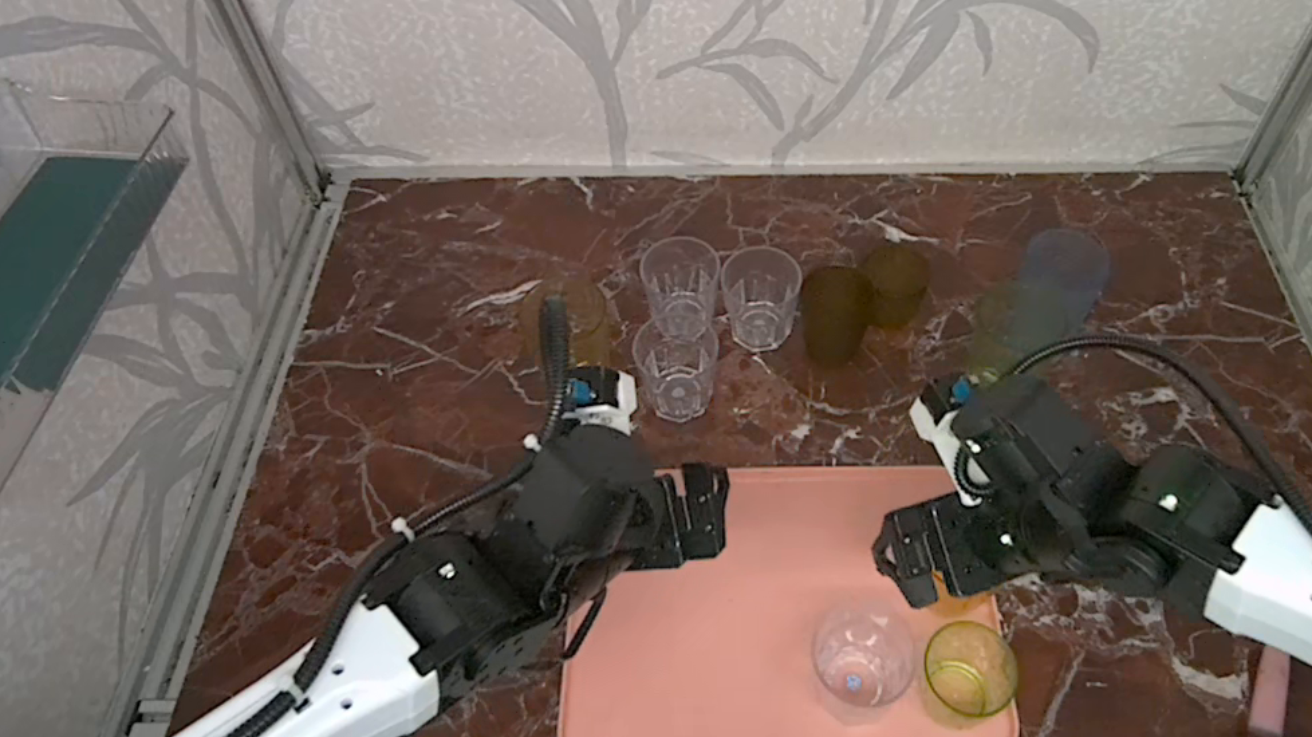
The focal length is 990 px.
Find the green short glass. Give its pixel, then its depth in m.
(970, 670), 0.844 m
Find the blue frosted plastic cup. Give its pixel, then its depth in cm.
(1063, 275), 100.7 cm
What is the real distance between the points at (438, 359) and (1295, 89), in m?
1.027
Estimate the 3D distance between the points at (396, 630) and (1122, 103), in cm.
103.6
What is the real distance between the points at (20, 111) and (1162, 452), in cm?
86.9
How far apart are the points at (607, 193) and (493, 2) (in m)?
0.264
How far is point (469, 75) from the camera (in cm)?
117.1
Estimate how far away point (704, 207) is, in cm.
121.8
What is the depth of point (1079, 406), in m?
1.041
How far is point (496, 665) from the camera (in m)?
0.547
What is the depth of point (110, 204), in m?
0.707
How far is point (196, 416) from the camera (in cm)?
103.4
